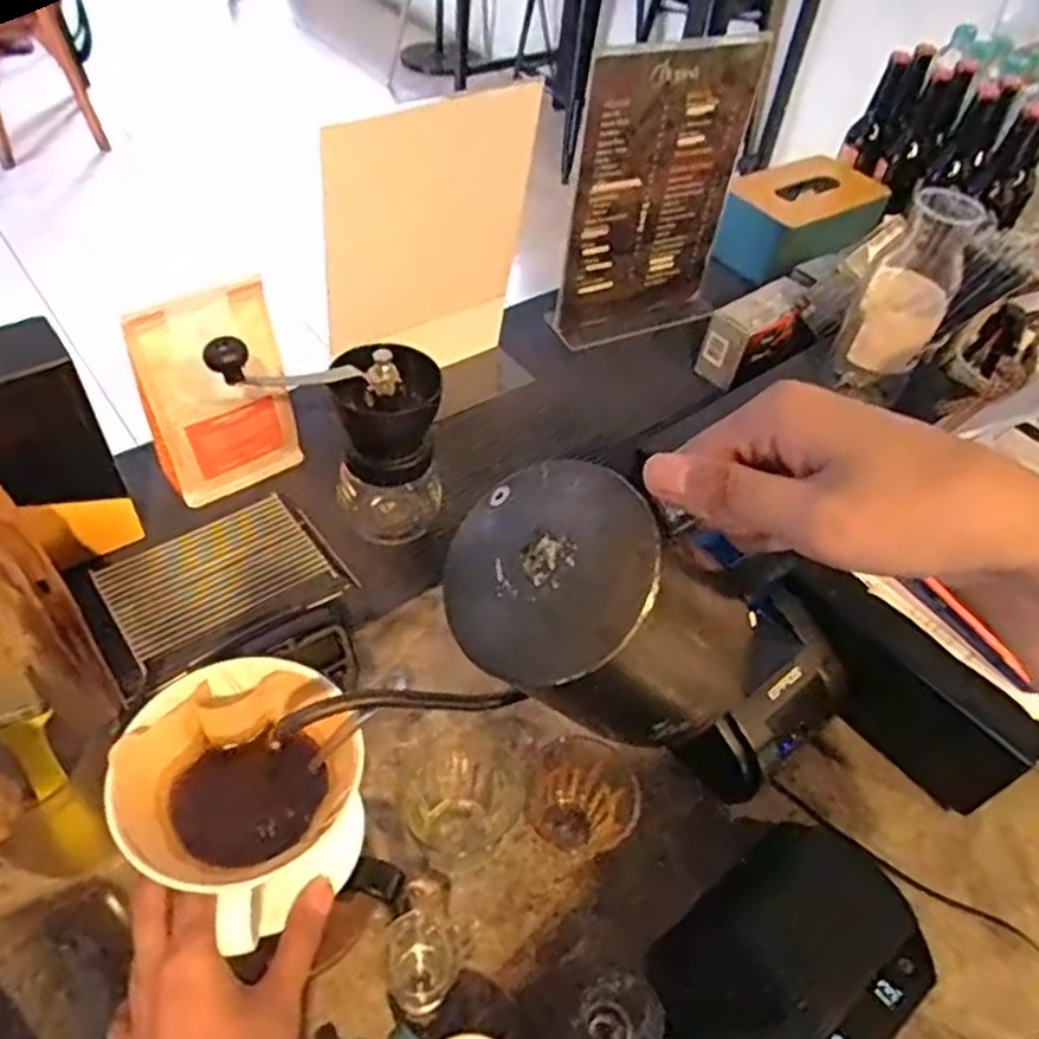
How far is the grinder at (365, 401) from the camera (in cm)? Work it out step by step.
Opposite edges: (226, 336), (412, 541)
Physical size ≈ 22.5 cm
Size in pixels = sqrt((412 - 226)^2 + (541 - 336)^2) = 277 px
Focal length ≈ 790 px
Depth = focal length * physical size / size in pixels = 790 * 22.5 / 277 = 64.2 cm
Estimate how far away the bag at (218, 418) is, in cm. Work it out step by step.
Opposite edges: (190, 293), (242, 490)
Physical size ≈ 17.7 cm
Size in pixels = sqrt((242 - 190)^2 + (490 - 293)^2) = 204 px
Depth = focal length * physical size / size in pixels = 790 * 17.7 / 204 = 68.5 cm
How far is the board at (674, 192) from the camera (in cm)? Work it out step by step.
Opposite edges: (685, 39), (639, 335)
Physical size ≈ 33.3 cm
Size in pixels = sqrt((685 - 639)^2 + (335 - 39)^2) = 300 px
Depth = focal length * physical size / size in pixels = 790 * 33.3 / 300 = 87.7 cm
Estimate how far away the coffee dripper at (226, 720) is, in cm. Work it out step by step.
Opposite edges: (236, 658), (234, 957)
Physical size ≈ 15.4 cm
Size in pixels = sqrt((236 - 234)^2 + (957 - 658)^2) = 299 px
Depth = focal length * physical size / size in pixels = 790 * 15.4 / 299 = 40.7 cm
